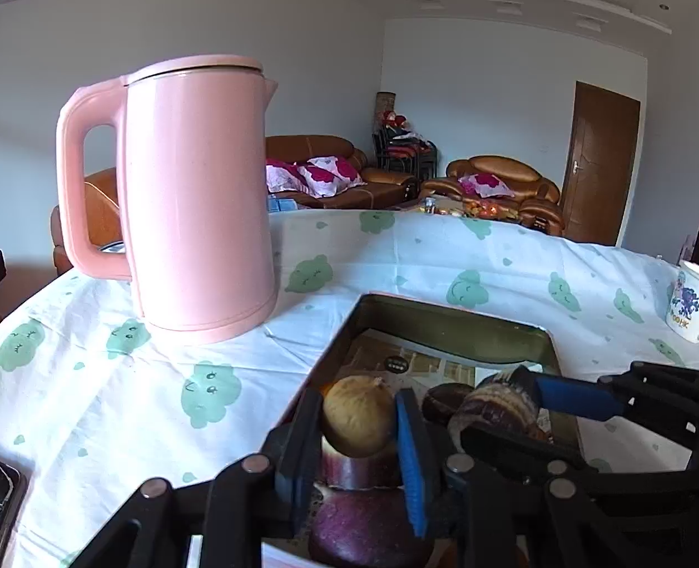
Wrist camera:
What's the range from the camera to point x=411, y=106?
It's roughly 4083 millimetres from the lens.
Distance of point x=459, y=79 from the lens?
3632 millimetres from the camera.
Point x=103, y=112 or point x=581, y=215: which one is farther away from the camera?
Point x=581, y=215 lies farther out.
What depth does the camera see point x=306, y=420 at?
Approximately 95 millimetres.
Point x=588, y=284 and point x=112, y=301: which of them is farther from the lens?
Point x=588, y=284 is more distant.
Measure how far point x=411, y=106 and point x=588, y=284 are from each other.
My estimate is 4426 millimetres.
